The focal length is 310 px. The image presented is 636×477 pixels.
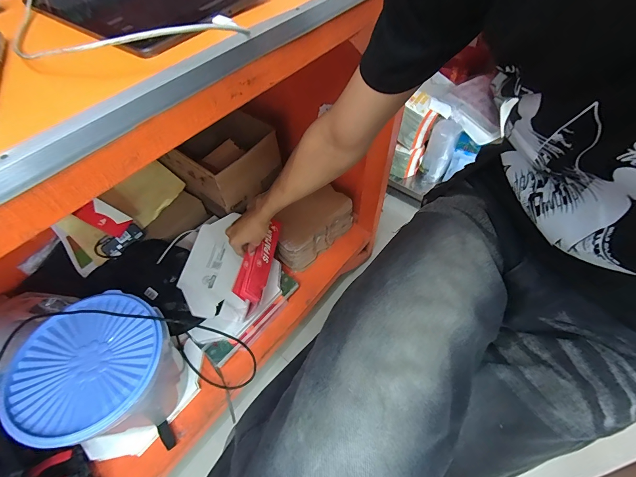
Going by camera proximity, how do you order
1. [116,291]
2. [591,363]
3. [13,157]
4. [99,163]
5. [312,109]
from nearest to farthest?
[13,157]
[99,163]
[591,363]
[116,291]
[312,109]

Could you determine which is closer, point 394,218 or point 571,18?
point 571,18

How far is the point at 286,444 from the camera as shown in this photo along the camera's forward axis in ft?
0.601

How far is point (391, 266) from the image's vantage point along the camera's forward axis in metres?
0.293

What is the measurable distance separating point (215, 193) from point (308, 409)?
2.362 ft

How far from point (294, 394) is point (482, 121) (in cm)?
114.9

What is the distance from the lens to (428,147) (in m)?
1.110

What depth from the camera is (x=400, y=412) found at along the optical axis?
19.9 centimetres

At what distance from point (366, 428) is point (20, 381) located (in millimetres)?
641

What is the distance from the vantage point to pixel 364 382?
8.03 inches

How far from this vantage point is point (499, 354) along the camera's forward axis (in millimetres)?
308

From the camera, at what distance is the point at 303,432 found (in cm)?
18.7

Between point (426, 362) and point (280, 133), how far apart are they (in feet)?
2.573

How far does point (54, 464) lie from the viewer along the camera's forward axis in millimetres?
627

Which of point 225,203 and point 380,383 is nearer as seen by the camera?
point 380,383

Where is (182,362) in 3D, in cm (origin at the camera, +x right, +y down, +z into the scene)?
(-32.3, 29.7, 75.0)

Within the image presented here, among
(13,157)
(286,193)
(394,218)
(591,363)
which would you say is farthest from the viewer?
(394,218)

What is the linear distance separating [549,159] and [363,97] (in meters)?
0.195

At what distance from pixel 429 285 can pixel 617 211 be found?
0.469ft

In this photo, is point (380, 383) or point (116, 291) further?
point (116, 291)

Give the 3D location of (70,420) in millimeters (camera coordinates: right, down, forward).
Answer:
(-388, 286, 491)

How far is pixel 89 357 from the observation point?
55.7cm

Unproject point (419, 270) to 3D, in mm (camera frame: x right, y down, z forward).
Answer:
(90, 29, 279)
